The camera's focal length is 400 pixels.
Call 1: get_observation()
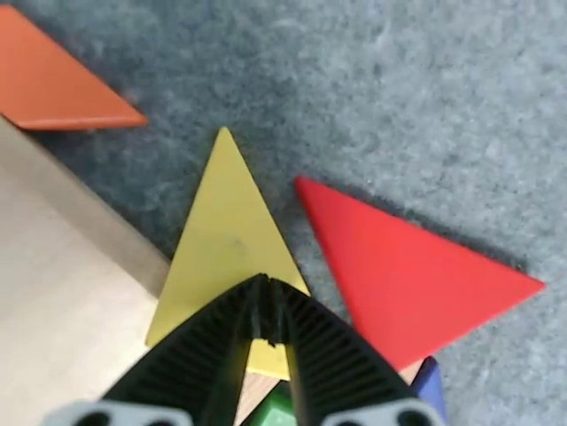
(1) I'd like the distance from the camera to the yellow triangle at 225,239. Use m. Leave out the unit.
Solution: 0.126
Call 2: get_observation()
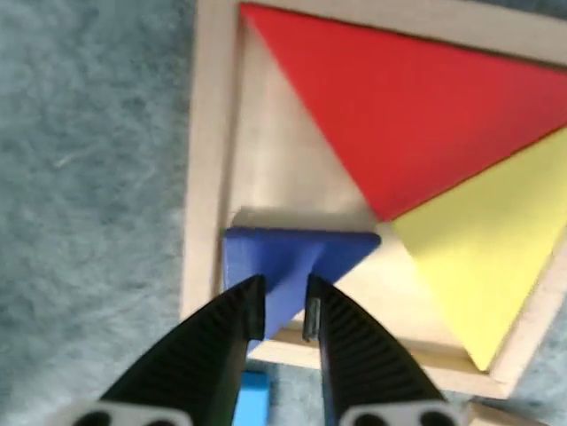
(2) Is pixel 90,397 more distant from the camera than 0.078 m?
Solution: yes
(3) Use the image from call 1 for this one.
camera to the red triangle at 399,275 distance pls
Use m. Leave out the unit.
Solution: 0.130
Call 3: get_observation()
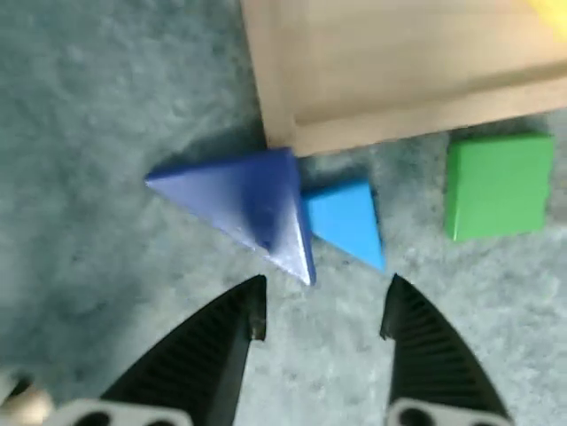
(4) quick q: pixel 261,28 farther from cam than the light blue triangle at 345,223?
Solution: no
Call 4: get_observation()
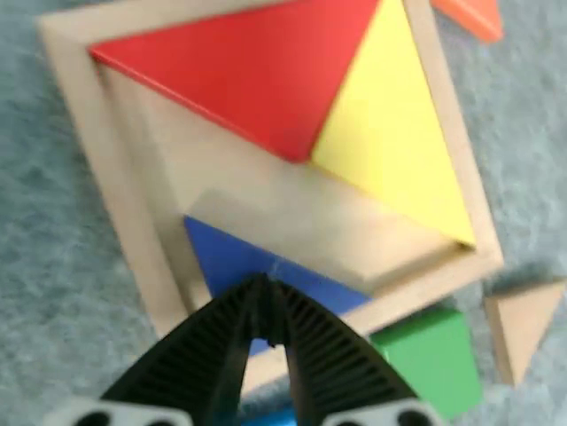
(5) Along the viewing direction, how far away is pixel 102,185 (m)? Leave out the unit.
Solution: 0.103
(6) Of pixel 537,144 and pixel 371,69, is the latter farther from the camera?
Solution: no
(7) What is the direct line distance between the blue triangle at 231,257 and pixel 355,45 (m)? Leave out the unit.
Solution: 0.074
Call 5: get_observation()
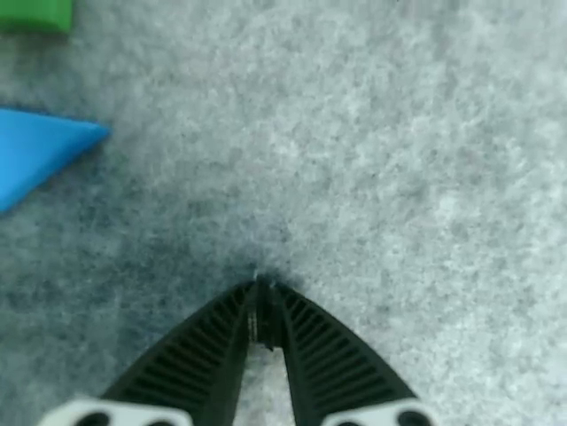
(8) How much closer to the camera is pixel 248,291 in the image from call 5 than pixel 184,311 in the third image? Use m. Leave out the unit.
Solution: 0.043
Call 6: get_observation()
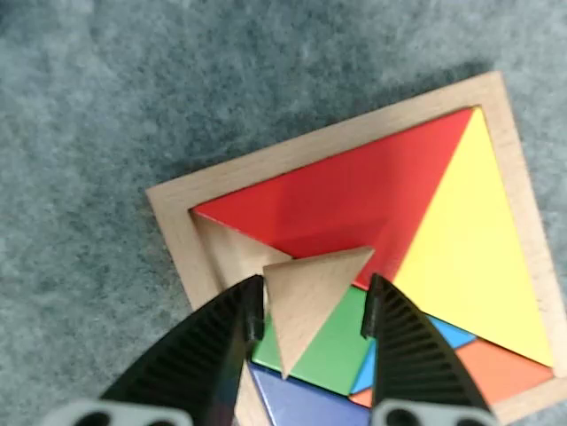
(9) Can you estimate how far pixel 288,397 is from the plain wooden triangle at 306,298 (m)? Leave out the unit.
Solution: 0.040
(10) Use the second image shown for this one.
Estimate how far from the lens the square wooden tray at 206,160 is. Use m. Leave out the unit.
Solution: 0.113
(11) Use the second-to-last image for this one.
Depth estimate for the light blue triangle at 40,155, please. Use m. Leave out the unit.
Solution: 0.107
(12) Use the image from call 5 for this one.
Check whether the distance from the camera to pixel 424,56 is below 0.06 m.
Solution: no
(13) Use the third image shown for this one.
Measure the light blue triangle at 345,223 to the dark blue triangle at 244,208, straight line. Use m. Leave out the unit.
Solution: 0.036
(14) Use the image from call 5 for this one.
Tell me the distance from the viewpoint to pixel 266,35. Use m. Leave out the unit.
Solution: 0.111
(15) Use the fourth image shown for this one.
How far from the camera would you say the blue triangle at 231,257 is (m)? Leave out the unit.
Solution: 0.118
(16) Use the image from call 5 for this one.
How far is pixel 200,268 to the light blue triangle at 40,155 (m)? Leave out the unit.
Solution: 0.052
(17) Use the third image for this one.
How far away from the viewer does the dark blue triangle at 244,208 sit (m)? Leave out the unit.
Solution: 0.132
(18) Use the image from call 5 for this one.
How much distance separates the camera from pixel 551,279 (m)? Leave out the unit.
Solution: 0.115
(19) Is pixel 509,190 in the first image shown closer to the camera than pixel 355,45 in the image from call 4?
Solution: no
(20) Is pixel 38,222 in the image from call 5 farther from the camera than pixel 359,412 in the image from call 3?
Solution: no
